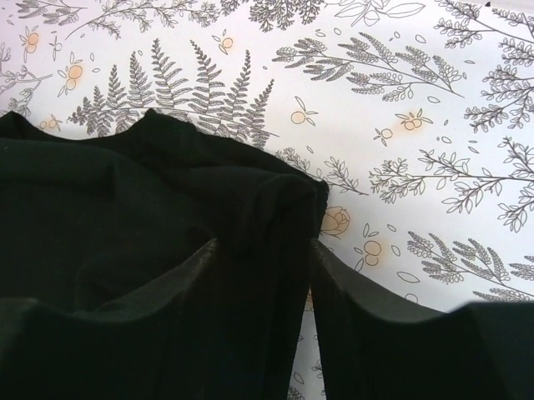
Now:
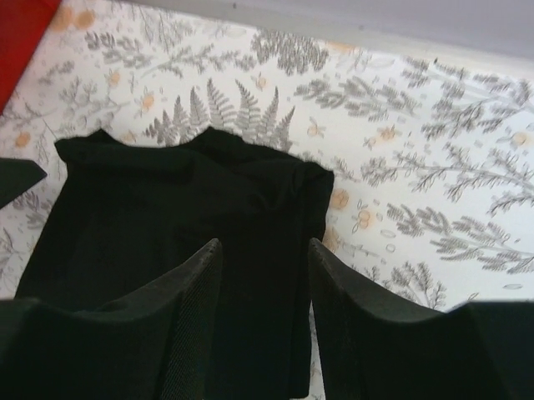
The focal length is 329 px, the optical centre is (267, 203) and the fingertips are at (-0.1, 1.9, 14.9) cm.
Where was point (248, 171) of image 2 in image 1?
[198, 182]
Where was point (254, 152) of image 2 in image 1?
[210, 151]
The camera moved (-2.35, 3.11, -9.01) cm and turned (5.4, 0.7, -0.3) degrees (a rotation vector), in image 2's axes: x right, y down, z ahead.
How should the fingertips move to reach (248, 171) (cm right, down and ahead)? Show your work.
In image 1: (198, 182)
Lens distortion: small
Without the rotation = (198, 182) rotated by (-5.4, -0.7, 0.3) degrees = (194, 213)
Shift in x = 194 - 248 = -54 px
Pixels from centre = 194 - 267 = -73 px
Depth = (focal length * move right - pixels from centre * move ahead) / shift = (329 * (-2.35) - (-73) * (-9.01)) / (-54) = (-773.15 - 657.73) / (-54) = -1430.88 / (-54) = 26.5 cm
Right of the camera = (x - centre x) * depth / focal length = (248 - 267) * 26.5 / 329 = -1.5 cm
Down from the camera = (y - centre y) * depth / focal length = (171 - 203) * 26.5 / 329 = -2.6 cm
Offset = (right, down, depth) - fingertips = (-1.5, -2.6, 26.5) - (-0.1, 1.9, 14.9) = (-1.4, -4.5, 11.6) cm
Between the fingers? no
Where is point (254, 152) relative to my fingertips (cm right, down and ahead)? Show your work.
In image 1: (210, 151)
Lens distortion: small
Without the rotation = (210, 151) rotated by (-5.4, -0.7, 0.3) degrees = (207, 182)
Shift in x = 207 - 254 = -47 px
Pixels from centre = 207 - 267 = -60 px
Depth = (focal length * move right - pixels from centre * move ahead) / shift = (329 * (-2.35) - (-60) * (-9.01)) / (-47) = (-773.15 - 540.6) / (-47) = -1313.75 / (-47) = 28.0 cm
Right of the camera = (x - centre x) * depth / focal length = (254 - 267) * 28.0 / 329 = -1.1 cm
Down from the camera = (y - centre y) * depth / focal length = (152 - 203) * 28.0 / 329 = -4.3 cm
Offset = (right, down, depth) - fingertips = (-1.1, -4.3, 28.0) - (-0.1, 1.9, 14.9) = (-1.0, -6.2, 13.1) cm
Between the fingers? no
